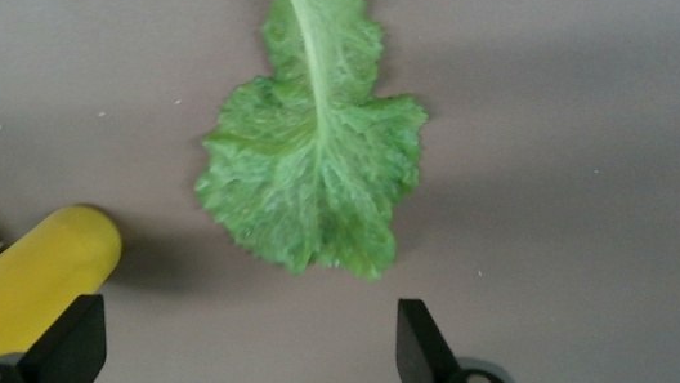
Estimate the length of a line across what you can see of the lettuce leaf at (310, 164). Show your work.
Real span: about 14.3 cm
Endpoints: (276, 262), (365, 13)
Span in pixels = sqrt((365 - 276)^2 + (262 - 13)^2) = 264 px
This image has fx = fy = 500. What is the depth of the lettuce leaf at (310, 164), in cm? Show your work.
Depth = focal length * real span / span in pixels = 500 * 14.3 / 264 = 27.1 cm
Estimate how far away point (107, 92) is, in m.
0.269
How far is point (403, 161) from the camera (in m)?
0.267
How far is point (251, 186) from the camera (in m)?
0.267
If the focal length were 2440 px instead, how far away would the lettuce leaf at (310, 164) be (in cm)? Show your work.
Depth = focal length * real span / span in pixels = 2440 * 14.3 / 264 = 132.2 cm
